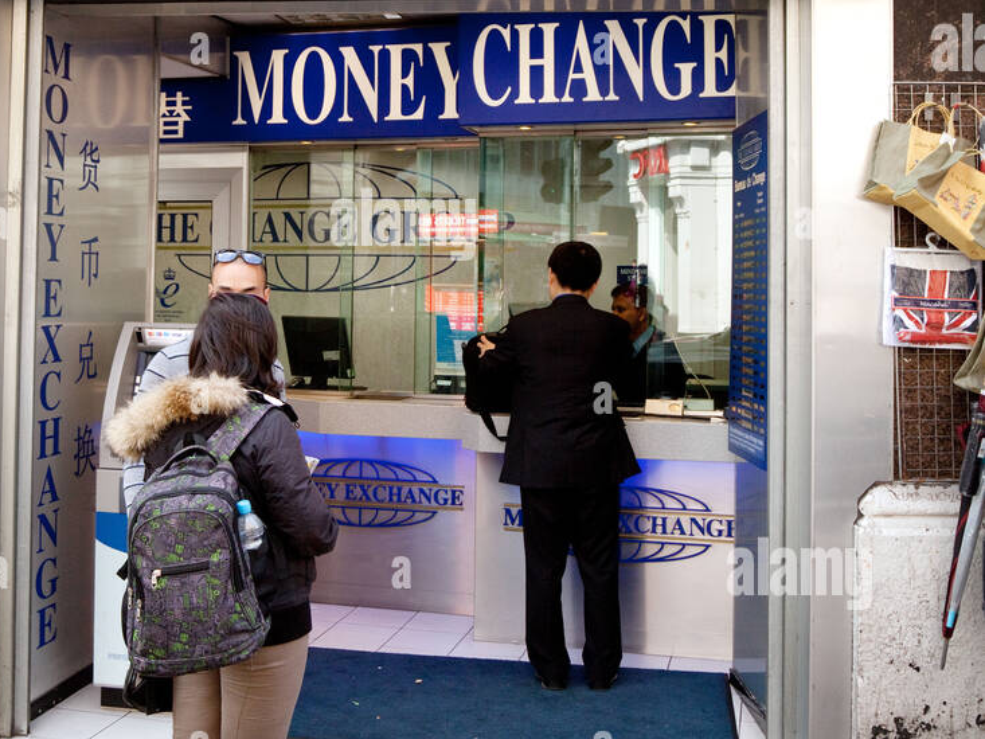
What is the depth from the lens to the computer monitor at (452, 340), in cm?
737.5
